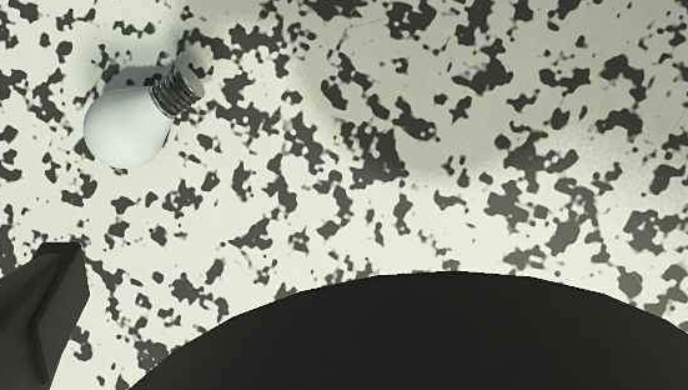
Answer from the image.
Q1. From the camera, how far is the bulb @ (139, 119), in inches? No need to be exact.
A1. 9 in

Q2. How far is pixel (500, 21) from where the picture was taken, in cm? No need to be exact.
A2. 22 cm

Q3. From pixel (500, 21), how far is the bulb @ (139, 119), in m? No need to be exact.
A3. 0.11 m

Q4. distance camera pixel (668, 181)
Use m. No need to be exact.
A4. 0.22 m

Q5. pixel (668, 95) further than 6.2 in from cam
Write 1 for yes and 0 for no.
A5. 1

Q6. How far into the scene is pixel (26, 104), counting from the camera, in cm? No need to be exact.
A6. 25 cm

